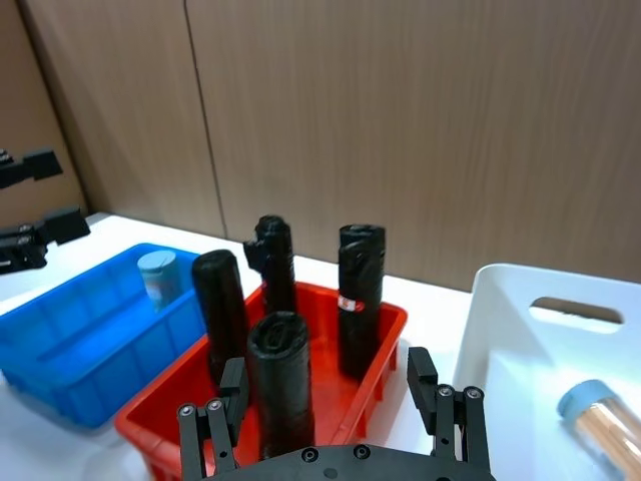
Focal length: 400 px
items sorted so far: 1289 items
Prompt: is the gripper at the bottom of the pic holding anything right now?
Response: it doesn't look like it's gripping anything, its jaws are wide open.

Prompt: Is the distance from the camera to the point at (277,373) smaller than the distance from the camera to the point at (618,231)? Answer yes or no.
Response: Yes

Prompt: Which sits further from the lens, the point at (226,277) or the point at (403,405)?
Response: The point at (403,405)

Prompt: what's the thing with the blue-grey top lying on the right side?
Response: it's a clear container with a blue-grey lid and what look like thin tan sticks inside.

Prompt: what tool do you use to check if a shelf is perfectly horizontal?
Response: a spirit level

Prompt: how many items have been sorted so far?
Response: 1289 items

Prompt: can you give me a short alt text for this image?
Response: a robot gripper's view of blue, red and white bins on a white table, with black-wrapped cylinders standing in the red one.

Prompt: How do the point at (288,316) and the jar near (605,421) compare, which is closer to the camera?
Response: The point at (288,316)

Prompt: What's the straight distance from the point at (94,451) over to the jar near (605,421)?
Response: 448 mm

